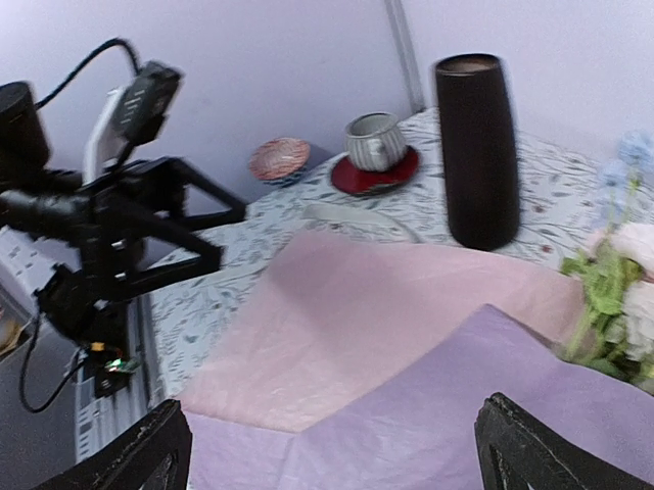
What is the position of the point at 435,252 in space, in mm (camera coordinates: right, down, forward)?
(115, 11, 362)

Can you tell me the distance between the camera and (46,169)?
0.674 feet

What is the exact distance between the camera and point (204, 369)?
0.384 metres

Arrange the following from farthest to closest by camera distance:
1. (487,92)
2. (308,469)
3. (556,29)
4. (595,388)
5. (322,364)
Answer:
(556,29) > (322,364) > (487,92) > (308,469) > (595,388)

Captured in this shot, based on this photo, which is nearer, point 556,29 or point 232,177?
point 556,29

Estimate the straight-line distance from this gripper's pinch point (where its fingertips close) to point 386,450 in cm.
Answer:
18.5

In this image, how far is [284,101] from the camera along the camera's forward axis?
64.2cm

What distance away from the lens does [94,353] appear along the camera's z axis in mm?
415

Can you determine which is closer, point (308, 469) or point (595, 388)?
point (595, 388)

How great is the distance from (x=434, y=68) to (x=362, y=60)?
437 mm

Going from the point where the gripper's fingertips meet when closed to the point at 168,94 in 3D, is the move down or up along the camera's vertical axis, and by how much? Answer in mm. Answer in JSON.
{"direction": "up", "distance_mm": 151}

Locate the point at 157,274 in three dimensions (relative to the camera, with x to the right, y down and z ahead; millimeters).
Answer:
(-103, 19, 193)

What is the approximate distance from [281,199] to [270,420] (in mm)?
409

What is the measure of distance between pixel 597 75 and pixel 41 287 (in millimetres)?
822

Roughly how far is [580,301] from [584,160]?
0.293 meters

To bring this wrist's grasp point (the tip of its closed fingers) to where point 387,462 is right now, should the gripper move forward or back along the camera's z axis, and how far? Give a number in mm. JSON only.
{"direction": "forward", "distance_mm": 133}

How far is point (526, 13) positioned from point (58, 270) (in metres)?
0.778

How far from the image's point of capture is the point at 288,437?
268 mm

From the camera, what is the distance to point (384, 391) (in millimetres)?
273

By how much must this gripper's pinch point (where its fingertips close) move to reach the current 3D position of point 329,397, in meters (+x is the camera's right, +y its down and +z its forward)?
(-0.001, 0.086, 0.197)

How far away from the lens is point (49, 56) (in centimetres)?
39.0

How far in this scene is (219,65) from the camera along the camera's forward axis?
21.62 inches

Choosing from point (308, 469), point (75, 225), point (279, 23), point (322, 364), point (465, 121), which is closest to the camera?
point (75, 225)

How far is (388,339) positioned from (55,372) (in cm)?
57.1

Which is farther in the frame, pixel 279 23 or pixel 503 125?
pixel 279 23

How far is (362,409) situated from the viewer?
26.7cm

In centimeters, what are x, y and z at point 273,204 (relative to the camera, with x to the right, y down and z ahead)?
(-9.9, -6.8, 61.5)
